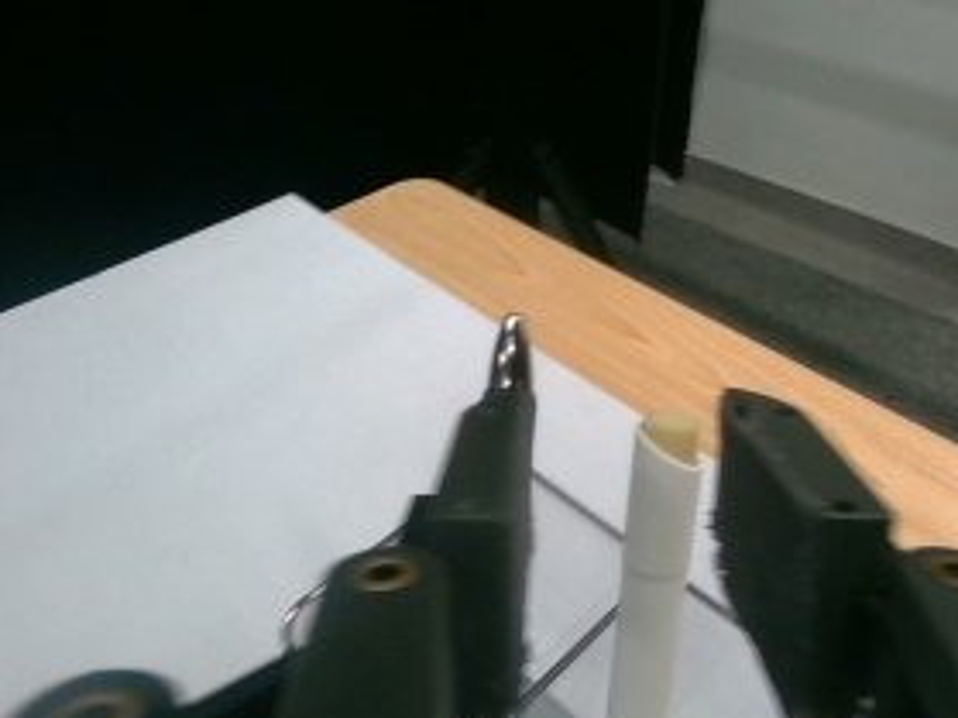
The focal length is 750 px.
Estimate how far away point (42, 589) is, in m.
0.261
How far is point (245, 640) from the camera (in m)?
0.247
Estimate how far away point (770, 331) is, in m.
1.444
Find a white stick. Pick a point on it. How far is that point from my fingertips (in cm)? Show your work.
Where the fingertips would meet: pixel (617, 468), depth ≈ 11.2 cm
White stick: pixel (664, 465), depth ≈ 12.7 cm
Ahead = object depth - fingertip depth = 12.7 - 11.2 = 1.5 cm
Right of the fingertips ≈ 0.9 cm
Down from the fingertips ≈ 0.1 cm
Total distance = sqrt(ahead^2 + right^2 + down^2) = sqrt(1.5^2 + 0.9^2 + 0.1^2) = 1.8 cm
